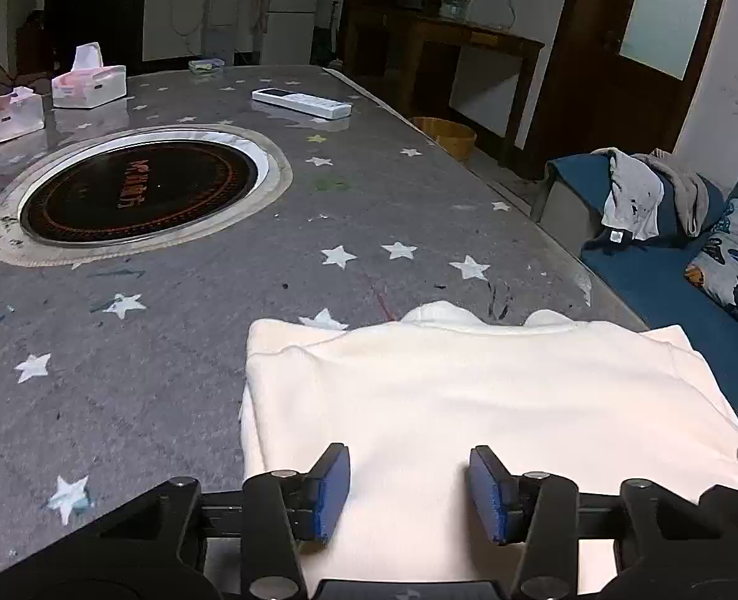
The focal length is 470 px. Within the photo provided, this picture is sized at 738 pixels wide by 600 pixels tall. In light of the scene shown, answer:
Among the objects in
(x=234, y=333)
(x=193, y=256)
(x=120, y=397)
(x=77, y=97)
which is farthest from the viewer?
(x=77, y=97)

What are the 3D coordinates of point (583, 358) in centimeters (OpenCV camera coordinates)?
(11.4, 3.0, 22.9)

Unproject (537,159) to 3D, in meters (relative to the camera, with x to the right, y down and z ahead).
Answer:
(0.903, -0.787, 2.363)

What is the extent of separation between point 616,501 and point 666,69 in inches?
93.74

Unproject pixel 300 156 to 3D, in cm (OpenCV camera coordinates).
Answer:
(-7.2, -14.9, 46.6)

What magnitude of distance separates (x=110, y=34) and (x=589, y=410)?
5021 millimetres

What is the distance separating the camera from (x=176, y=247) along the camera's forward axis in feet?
1.020

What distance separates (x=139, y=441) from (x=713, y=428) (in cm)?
28.8

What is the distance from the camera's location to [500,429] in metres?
0.186

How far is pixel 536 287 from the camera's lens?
12.66 inches

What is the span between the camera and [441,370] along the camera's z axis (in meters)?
0.211

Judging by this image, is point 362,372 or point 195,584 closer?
point 195,584

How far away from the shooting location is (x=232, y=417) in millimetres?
202

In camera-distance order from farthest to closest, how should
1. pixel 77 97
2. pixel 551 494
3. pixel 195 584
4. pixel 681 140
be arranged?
pixel 681 140, pixel 77 97, pixel 551 494, pixel 195 584

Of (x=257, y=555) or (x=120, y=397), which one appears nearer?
(x=257, y=555)

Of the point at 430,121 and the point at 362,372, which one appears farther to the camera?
the point at 430,121

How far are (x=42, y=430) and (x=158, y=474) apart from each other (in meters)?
0.070

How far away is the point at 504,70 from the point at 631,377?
267.9 centimetres

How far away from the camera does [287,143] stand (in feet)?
1.629

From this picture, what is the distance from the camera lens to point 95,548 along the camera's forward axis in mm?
61

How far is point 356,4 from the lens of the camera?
397.2 centimetres

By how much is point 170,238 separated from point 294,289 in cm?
11.5

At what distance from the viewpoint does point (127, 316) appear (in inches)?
9.72
